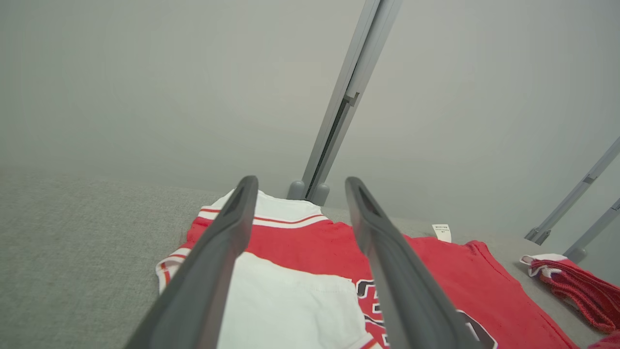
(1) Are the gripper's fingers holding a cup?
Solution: no, there's no cup
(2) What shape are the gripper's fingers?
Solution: long and narrow
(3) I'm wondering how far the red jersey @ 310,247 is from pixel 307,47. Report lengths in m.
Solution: 0.407 metres
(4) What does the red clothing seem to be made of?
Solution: fabric
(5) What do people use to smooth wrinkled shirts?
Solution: an iron
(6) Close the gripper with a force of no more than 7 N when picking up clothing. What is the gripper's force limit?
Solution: 7 N
